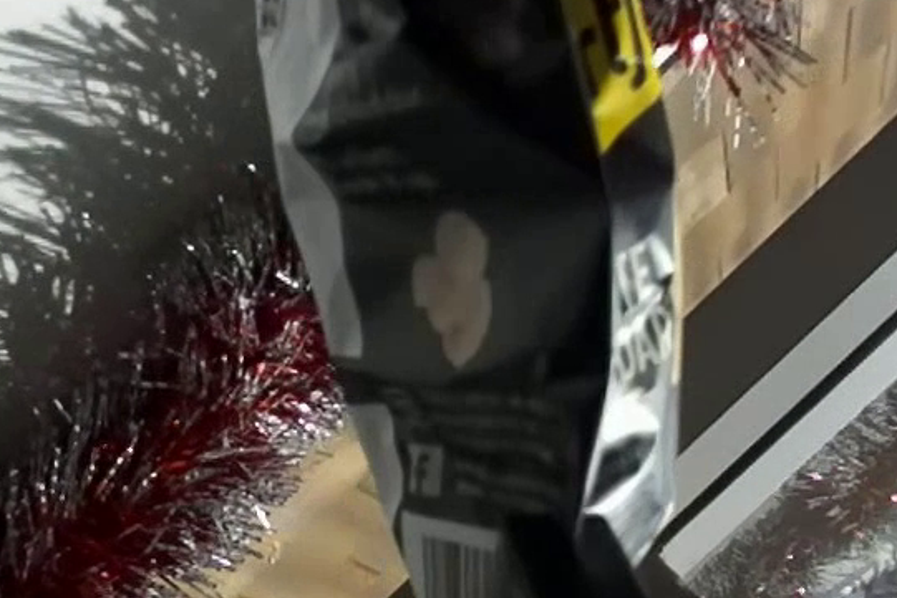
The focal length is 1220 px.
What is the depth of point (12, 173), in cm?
31.0
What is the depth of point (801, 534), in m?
0.74
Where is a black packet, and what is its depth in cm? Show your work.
Pixel: (460, 239)
Edge pixels: (306, 259), (670, 206)
Span in pixels = sqrt((670 - 306)^2 + (259 - 206)^2) = 368 px
Actual span ≈ 4.7 cm
Depth = focal length * actual span / span in pixels = 1220 * 4.7 / 368 = 15.6 cm
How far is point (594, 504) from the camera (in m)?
0.15
